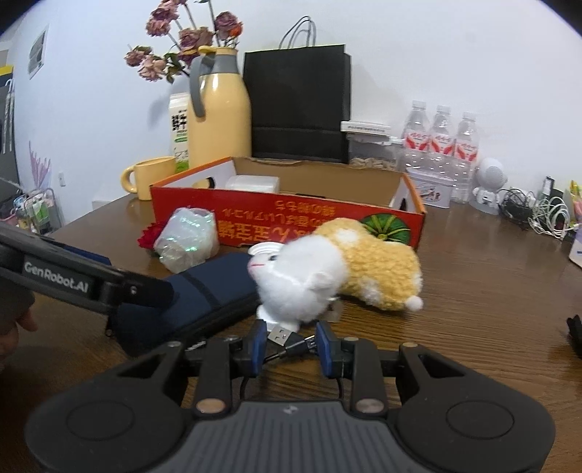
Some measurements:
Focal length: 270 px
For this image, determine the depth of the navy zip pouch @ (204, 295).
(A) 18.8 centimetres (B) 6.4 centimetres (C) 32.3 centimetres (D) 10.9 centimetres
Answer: A
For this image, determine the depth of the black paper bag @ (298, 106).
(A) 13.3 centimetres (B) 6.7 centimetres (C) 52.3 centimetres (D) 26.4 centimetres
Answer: C
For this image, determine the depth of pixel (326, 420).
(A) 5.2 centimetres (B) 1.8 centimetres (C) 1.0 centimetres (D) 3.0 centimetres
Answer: A
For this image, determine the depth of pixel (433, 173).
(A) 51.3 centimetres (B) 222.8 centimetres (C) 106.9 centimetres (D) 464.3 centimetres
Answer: A
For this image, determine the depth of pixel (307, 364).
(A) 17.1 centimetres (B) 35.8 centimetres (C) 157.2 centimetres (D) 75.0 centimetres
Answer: A
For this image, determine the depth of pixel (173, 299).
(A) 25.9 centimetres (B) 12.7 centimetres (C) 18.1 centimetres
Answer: C
